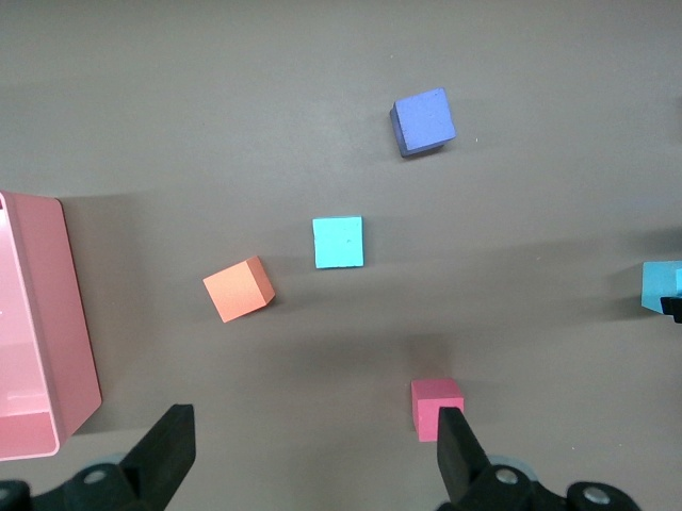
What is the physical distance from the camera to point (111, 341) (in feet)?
1.894

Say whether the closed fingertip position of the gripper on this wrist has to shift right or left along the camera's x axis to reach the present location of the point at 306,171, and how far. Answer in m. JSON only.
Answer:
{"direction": "left", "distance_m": 0.039}

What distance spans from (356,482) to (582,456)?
33.1 cm

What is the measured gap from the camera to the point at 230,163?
541 mm

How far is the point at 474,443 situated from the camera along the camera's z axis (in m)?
0.122

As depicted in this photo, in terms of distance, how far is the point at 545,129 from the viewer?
1.742ft

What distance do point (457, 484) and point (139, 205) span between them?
0.546 m

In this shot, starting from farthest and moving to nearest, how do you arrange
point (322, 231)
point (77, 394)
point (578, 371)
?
point (578, 371) → point (77, 394) → point (322, 231)

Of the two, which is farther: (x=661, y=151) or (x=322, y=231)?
(x=661, y=151)

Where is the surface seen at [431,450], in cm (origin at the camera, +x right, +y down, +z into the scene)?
(12.6, 27.6, 59.5)

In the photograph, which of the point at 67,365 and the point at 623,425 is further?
the point at 623,425

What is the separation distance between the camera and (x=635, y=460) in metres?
0.594

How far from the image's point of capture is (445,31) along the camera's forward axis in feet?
1.691

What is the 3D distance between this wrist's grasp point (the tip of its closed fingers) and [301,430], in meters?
0.470

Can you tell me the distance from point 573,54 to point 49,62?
2.194ft

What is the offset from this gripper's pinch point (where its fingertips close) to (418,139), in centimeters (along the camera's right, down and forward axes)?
(9.6, -20.2, 31.5)

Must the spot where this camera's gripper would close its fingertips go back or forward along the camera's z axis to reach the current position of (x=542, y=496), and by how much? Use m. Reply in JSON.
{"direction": "back", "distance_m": 0.061}

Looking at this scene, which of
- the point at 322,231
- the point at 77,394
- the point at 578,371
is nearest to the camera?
the point at 322,231

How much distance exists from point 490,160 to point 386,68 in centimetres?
17.9

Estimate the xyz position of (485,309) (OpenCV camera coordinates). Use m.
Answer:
(0.193, 0.067, 0.565)

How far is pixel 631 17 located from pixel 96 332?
81.6 cm

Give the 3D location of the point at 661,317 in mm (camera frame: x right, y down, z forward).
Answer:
(437, 80, 564)

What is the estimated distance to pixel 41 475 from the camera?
1.998 ft

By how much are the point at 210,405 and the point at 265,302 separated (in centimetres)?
20.2

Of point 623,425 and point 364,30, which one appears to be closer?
point 364,30

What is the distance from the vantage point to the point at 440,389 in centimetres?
55.1

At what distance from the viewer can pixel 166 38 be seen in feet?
1.706
